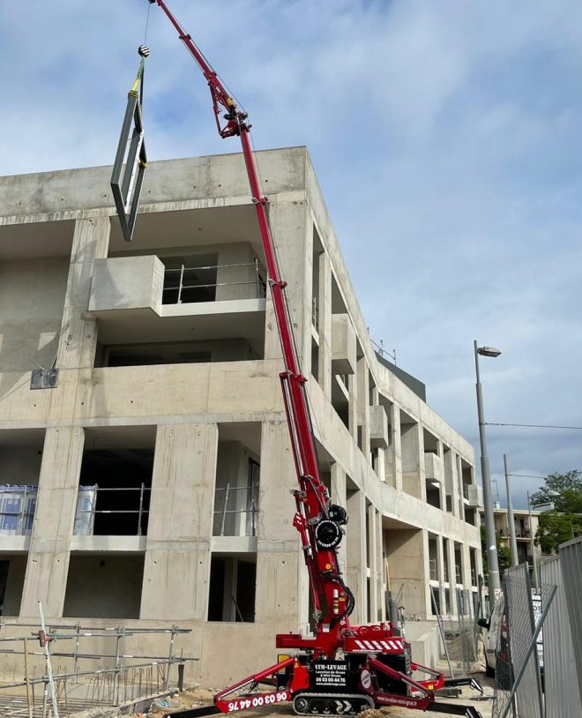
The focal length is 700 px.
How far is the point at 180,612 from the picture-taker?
1806cm

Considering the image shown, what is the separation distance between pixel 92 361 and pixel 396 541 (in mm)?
26053

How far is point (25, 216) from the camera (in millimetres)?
23503

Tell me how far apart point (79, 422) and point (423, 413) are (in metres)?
29.4

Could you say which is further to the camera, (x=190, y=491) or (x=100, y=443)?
(x=100, y=443)

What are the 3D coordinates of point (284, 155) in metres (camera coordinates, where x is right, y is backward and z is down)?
(-0.21, -22.30, -6.44)

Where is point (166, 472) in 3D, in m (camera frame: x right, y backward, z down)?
(-3.44, -19.42, 3.12)

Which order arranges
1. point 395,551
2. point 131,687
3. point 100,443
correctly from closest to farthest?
1. point 131,687
2. point 100,443
3. point 395,551

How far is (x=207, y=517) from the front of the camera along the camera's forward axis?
18.8m

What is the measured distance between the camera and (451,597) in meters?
46.5

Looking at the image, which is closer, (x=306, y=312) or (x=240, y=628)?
(x=240, y=628)

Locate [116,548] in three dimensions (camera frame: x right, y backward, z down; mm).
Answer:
(-4721, -19104, 5126)

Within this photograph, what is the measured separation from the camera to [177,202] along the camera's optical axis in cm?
2239

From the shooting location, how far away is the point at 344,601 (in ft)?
43.1

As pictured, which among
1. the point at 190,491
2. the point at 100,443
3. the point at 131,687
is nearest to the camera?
the point at 131,687

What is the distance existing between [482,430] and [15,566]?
1580cm

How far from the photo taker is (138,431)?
20.9 m

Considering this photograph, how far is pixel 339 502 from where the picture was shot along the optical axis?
2387 centimetres

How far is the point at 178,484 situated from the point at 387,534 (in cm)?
2538

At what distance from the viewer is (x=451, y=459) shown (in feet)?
166

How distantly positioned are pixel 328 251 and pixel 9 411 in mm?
12125

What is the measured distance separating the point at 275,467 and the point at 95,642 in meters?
6.38

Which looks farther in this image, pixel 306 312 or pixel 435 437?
pixel 435 437
